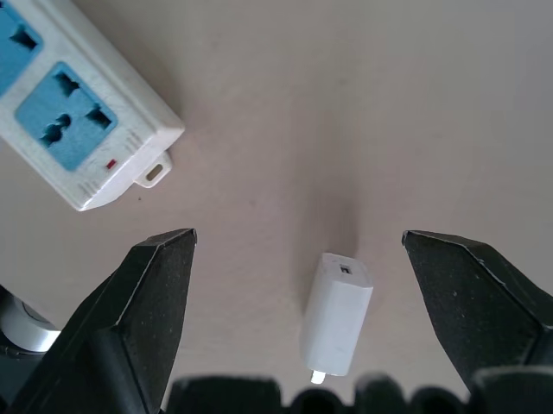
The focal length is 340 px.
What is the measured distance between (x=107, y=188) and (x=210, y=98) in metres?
0.064

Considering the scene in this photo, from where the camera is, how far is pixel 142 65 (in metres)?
0.162

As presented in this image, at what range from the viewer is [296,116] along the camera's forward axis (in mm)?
169

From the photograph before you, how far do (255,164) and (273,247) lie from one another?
0.150ft

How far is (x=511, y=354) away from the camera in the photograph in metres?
0.063

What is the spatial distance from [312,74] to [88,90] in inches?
3.88

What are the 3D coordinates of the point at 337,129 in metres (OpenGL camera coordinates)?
(0.032, 0.038, -0.169)

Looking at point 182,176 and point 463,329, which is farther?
point 182,176

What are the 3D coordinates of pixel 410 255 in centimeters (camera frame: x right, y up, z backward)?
(4.1, -1.5, -10.1)

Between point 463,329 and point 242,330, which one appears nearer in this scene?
point 463,329

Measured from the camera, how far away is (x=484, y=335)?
7.0 cm

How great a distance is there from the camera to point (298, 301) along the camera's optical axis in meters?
0.191

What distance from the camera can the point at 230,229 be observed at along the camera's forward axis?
183 mm

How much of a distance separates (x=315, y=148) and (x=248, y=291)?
8.7cm

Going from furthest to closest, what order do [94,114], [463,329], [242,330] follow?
[242,330] → [94,114] → [463,329]

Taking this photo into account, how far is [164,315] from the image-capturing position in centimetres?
7.6

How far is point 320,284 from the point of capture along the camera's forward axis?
6.33 inches

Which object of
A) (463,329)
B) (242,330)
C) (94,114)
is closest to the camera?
(463,329)

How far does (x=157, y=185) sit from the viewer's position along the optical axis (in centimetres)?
17.9

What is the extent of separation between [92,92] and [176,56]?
46 mm

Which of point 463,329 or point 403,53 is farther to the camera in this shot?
point 403,53

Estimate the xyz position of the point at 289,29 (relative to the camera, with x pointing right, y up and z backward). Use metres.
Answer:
(0.008, 0.083, -0.160)

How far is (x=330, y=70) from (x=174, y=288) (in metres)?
0.128
